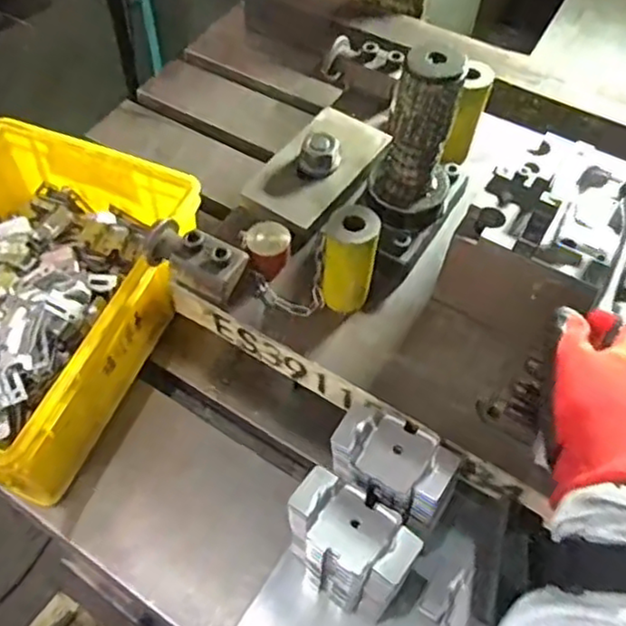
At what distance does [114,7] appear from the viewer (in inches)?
78.77

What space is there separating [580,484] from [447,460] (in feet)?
0.48

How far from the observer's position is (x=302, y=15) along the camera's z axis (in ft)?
3.29

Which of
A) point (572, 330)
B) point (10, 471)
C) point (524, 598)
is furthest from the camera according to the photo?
point (10, 471)

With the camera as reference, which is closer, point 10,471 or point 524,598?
point 524,598

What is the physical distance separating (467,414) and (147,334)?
33.6 centimetres

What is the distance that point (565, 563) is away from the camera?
348 millimetres

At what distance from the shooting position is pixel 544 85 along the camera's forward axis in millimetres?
866

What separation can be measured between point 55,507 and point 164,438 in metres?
0.12

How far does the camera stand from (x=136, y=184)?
27.61 inches

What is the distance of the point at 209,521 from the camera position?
625 millimetres

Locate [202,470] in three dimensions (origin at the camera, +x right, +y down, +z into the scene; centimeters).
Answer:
(-11.0, 15.5, 64.7)

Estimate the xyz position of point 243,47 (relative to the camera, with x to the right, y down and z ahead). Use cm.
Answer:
(-11.0, -41.0, 102.2)

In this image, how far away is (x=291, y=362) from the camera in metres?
0.58

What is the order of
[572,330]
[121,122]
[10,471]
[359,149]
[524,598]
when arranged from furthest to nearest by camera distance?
1. [121,122]
2. [359,149]
3. [10,471]
4. [572,330]
5. [524,598]

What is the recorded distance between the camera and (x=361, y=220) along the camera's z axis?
0.52m

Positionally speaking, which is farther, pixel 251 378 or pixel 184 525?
pixel 251 378

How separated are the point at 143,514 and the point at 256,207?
0.31 metres

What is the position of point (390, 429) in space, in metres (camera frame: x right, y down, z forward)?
(0.059, 0.090, 0.522)

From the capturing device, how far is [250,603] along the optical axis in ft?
1.89

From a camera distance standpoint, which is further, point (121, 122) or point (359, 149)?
point (121, 122)

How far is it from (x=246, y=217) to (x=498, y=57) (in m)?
0.47

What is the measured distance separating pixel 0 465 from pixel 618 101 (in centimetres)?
81.1
